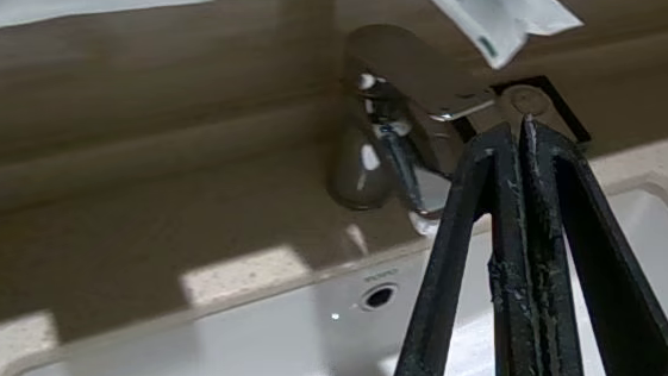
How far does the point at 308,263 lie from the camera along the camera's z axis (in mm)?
552

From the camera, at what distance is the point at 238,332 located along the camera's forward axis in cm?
54.8

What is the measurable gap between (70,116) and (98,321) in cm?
13.0

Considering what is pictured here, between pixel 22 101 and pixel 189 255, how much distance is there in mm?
140

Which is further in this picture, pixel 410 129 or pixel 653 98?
pixel 653 98

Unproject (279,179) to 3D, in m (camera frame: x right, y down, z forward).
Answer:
(-0.038, -0.006, 0.589)

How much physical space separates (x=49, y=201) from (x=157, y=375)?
0.138 metres

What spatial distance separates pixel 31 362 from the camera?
0.493m

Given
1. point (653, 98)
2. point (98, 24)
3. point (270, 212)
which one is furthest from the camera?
point (653, 98)

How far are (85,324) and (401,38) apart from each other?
272mm

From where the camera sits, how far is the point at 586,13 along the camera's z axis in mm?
623

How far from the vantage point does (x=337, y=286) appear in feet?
1.811

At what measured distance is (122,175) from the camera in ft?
1.850

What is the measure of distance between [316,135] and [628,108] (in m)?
0.288

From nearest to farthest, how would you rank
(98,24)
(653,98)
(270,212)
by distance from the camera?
(98,24) → (270,212) → (653,98)

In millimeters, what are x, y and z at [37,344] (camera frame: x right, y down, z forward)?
(-175, 95, 501)

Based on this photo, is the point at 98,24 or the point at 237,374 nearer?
the point at 98,24

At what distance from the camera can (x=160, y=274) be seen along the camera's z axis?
536 millimetres

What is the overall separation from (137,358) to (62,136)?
15.1 centimetres

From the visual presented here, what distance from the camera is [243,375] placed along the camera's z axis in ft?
1.945

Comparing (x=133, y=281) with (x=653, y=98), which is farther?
(x=653, y=98)

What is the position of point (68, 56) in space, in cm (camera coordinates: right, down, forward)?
(-15.2, -7.7, 48.5)

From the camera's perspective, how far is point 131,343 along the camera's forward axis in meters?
0.510
